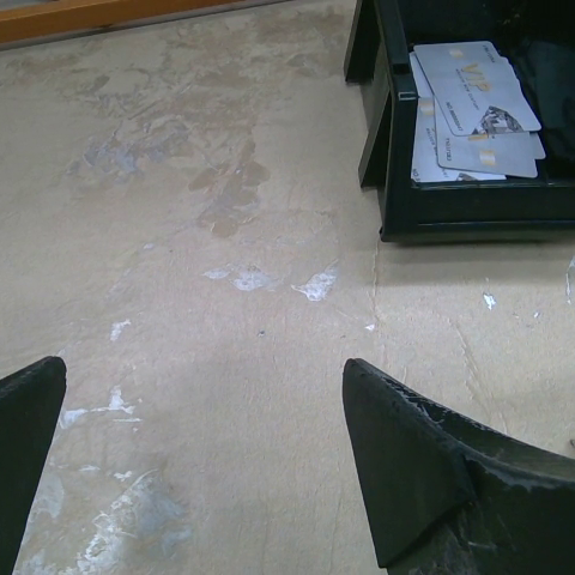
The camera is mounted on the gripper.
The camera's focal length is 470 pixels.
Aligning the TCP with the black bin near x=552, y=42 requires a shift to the right.
